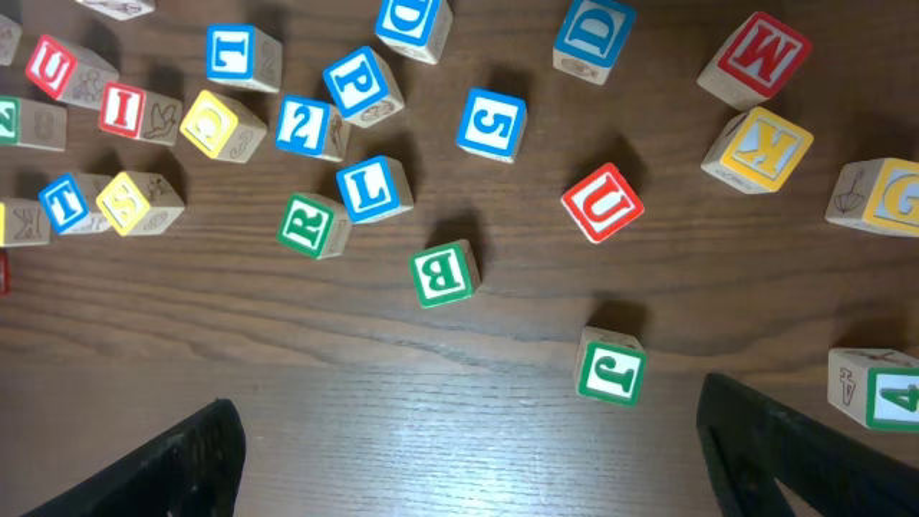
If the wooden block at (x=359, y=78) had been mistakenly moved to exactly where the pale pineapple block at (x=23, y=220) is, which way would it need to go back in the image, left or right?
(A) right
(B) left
(A) right
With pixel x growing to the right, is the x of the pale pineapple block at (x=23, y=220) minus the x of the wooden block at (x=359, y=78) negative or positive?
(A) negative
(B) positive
(A) negative
